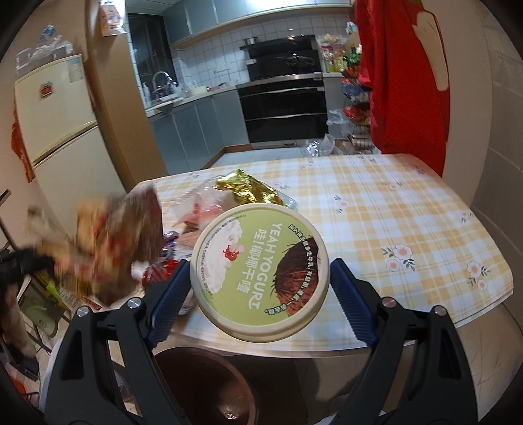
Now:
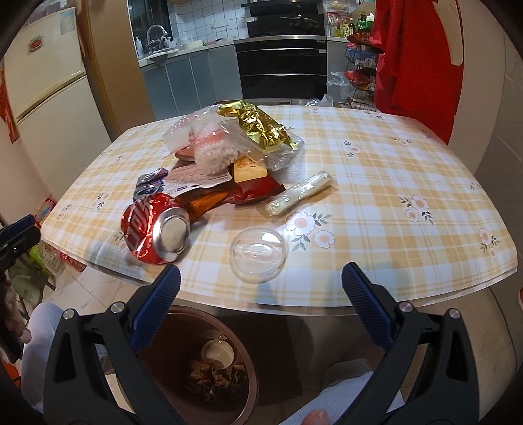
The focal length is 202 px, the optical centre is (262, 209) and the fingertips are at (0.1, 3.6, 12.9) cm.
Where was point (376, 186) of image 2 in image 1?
[360, 242]
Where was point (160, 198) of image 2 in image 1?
[173, 264]
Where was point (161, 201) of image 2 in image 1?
[173, 265]
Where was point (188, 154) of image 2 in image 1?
[194, 222]
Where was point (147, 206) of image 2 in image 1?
[162, 269]
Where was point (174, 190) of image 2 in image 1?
[183, 256]
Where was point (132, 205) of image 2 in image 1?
[149, 268]
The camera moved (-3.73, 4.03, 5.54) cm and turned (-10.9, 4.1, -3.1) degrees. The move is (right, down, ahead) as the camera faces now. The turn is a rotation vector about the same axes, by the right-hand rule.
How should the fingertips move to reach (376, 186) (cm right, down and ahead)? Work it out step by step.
Match in image 1: (360, 242)
Lens distortion: too large to triangulate
Depth by eye ≈ 29.5 cm
Right of the camera ≈ 18.9 cm
Down from the camera ≈ -3.8 cm
From the fingertips = (right, down, depth) − fingertips = (18.9, -3.8, 29.5) − (0.1, 3.6, 12.9) = (18.8, -7.4, 16.6) cm
If I closed now, would that point be between the fingertips? no
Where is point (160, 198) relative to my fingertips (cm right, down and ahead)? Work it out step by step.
Match in image 1: (173, 264)
Lens distortion: too large to triangulate
Depth by eye ≈ 25.4 cm
Right of the camera ≈ -14.0 cm
Down from the camera ≈ -1.5 cm
From the fingertips = (right, down, depth) − fingertips = (-14.0, -1.5, 25.4) − (0.1, 3.6, 12.9) = (-14.1, -5.1, 12.5) cm
If I closed now, would that point be between the fingertips? no
